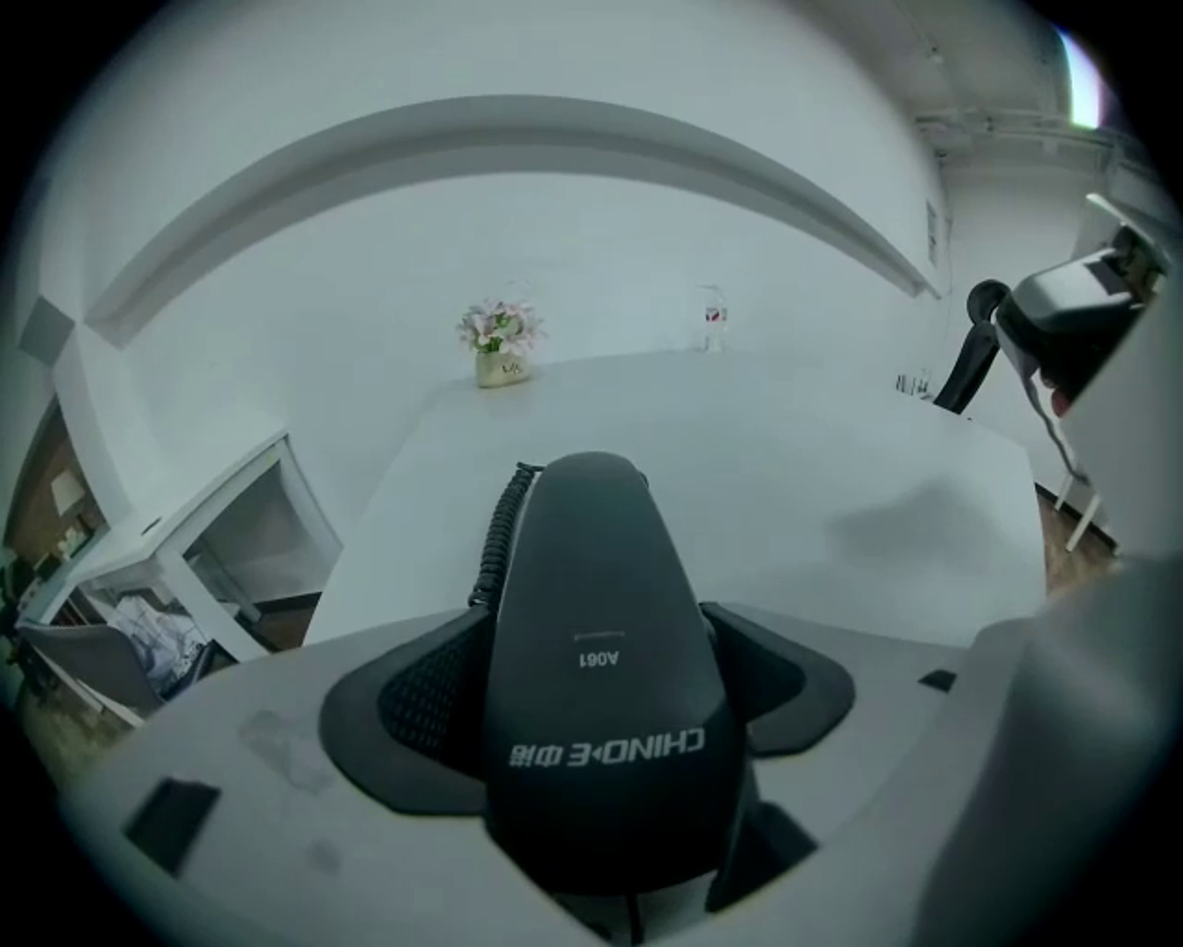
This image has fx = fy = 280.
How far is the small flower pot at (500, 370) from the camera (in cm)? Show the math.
True size ~ 11.8 cm
Opposite edges: (475, 369), (529, 369)
Size in the image = 529 - 475 = 54 px
Distance from the camera = focal length * true size / size in the image = 280 * 11.8 / 54 = 61.2 cm
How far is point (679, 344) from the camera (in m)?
0.899
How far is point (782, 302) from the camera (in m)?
0.942
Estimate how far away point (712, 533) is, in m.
0.170
